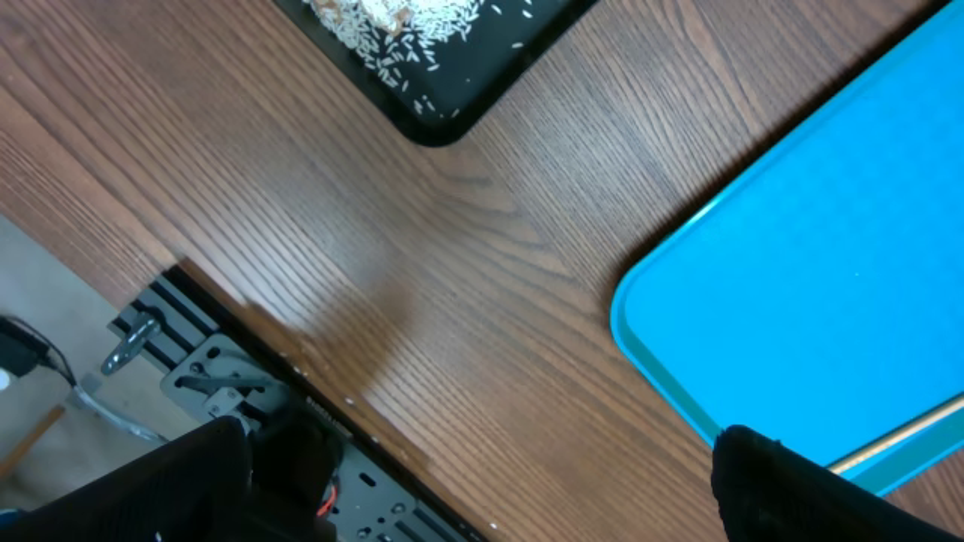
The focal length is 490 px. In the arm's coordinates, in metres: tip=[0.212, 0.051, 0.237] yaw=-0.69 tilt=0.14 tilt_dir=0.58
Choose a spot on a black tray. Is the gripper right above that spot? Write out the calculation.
Black tray: at (437, 91)
Where the gripper would land: (468, 206)
Offset right in the picture ≈ -0.018 m
Offset up in the picture ≈ 0.074 m
Picture right, in the arm's axes = (cos(yaw), sin(yaw)) = (cos(-0.69), sin(-0.69)) = (0.771, -0.637)
Picture up, in the arm's axes = (-sin(yaw), cos(yaw)) = (0.637, 0.771)
Move = offset right × picture right + offset up × picture up = -0.018 × (0.771, -0.637) + 0.074 × (0.637, 0.771) = (0.033, 0.069) m
Goal = tip + move = (0.212, 0.051) + (0.033, 0.069) = (0.245, 0.120) m
Distance to move = √(0.033² + 0.069²) = 0.076 m
Lined up (within 0.02 m)? 0.076 ≥ 0.02, so no
